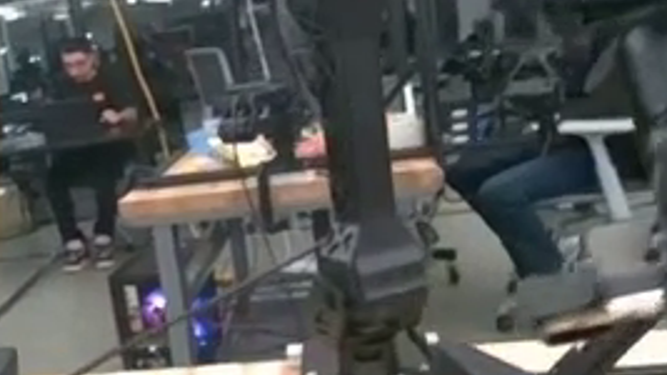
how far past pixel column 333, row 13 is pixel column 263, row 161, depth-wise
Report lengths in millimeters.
1499
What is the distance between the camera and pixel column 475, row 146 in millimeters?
2839
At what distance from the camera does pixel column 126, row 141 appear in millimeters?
4118
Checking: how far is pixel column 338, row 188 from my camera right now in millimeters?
672
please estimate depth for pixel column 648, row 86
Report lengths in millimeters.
397
